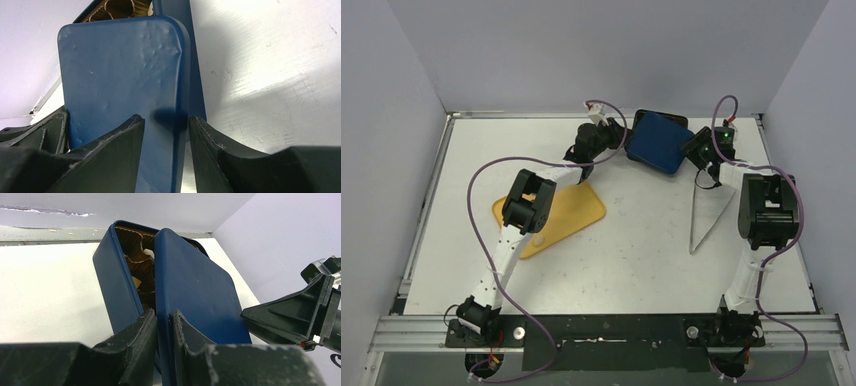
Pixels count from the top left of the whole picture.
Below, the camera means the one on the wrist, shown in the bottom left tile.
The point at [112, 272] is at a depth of 193 millimetres.
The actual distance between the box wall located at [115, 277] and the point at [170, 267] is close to 63 millimetres.
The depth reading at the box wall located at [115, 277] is 190 millimetres.
